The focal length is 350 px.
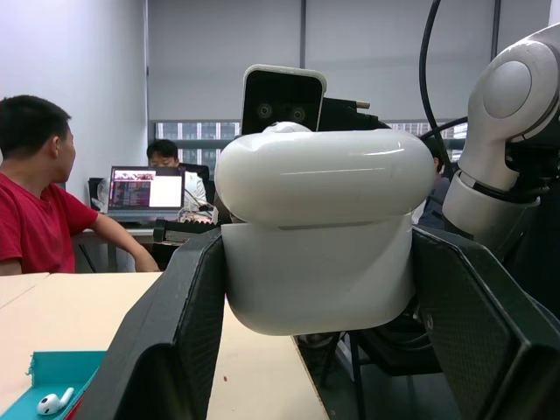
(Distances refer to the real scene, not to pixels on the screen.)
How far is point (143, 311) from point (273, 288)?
34mm

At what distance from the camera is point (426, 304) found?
0.086 meters

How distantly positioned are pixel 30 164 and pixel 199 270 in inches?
45.59

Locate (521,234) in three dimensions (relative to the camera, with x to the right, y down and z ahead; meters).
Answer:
(0.205, 0.018, 0.289)

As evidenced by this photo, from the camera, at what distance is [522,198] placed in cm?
26.3

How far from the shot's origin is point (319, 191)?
0.078m

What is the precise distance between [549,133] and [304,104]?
0.552ft

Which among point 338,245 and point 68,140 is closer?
point 338,245

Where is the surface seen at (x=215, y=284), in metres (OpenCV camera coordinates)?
(-0.015, 0.018, 0.084)

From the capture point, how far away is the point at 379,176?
3.07 inches

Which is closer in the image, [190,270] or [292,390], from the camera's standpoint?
[190,270]

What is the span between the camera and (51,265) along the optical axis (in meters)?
1.037

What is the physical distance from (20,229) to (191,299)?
113.7 centimetres

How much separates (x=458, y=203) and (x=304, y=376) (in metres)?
0.241

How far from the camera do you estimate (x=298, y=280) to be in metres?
0.088

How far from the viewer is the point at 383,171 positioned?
0.256 ft

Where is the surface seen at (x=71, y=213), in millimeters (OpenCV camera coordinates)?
(-713, 3, 1190)

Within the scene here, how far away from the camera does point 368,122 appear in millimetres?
203

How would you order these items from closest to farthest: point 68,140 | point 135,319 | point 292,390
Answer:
point 135,319, point 292,390, point 68,140

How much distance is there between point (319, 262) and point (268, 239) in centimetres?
1.4

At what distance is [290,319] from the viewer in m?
0.089

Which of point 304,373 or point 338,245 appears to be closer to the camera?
point 338,245

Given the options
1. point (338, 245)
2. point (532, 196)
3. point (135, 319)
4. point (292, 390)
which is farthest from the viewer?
point (292, 390)
